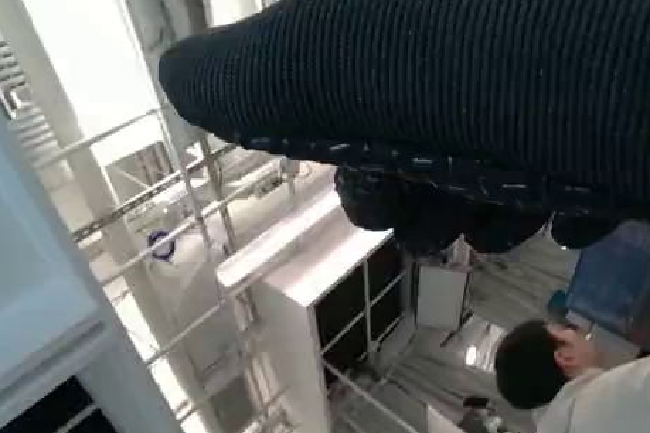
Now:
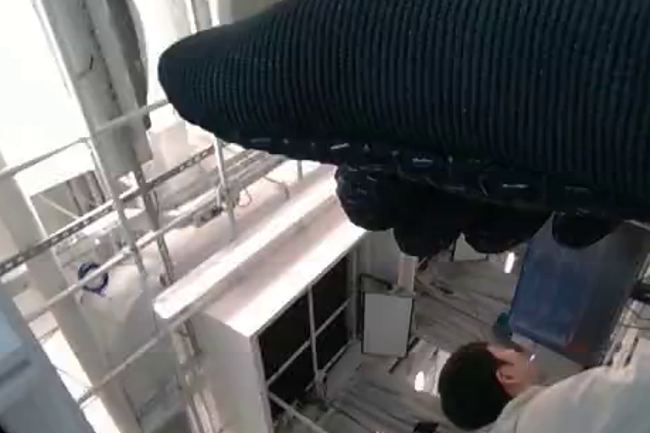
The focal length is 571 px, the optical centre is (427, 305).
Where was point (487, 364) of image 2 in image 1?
[545, 343]
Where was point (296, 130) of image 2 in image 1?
on the gripper
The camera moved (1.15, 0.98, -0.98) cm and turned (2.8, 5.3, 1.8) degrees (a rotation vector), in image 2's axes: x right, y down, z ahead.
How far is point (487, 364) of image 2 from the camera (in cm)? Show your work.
Match in image 1: (545, 343)
Lens distortion: small
Without the rotation = (545, 343) rotated by (-2.8, -5.3, -1.8) degrees = (493, 368)
Parallax in x = 493 - 487 = 6 px, too small to triangulate
Depth ≈ 124.8 cm
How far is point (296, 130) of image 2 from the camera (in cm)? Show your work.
Match in image 1: it moves with the camera, so can't triangulate
Depth ≈ 8.1 cm
